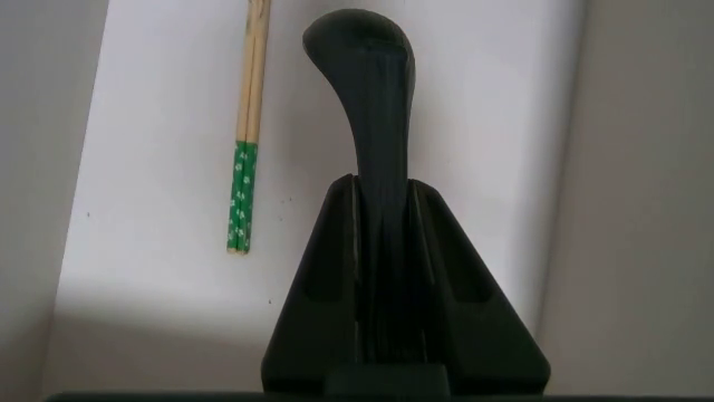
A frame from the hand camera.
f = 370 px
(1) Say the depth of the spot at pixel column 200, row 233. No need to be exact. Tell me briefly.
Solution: The spot at pixel column 200, row 233 sits about 10 in away.
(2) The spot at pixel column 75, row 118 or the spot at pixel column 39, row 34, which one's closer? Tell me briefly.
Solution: The spot at pixel column 39, row 34, it seems.
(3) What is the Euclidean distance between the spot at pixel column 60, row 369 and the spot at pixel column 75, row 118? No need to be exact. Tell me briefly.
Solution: ~7 in
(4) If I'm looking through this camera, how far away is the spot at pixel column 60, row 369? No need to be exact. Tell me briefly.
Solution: 10 in.
